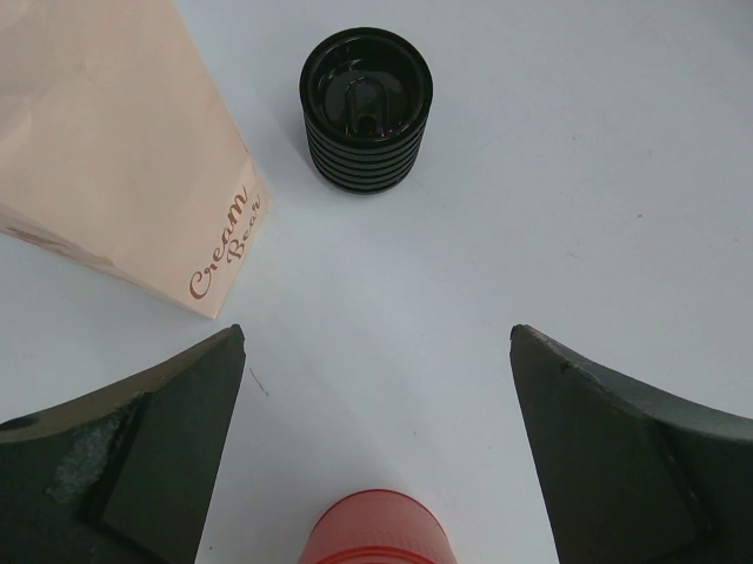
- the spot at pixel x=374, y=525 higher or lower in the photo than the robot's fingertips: lower
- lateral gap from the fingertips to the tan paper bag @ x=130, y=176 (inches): left 4
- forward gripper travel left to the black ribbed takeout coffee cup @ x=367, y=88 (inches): 9
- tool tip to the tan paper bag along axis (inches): 4
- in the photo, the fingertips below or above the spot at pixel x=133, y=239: below
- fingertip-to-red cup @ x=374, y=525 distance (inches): 5
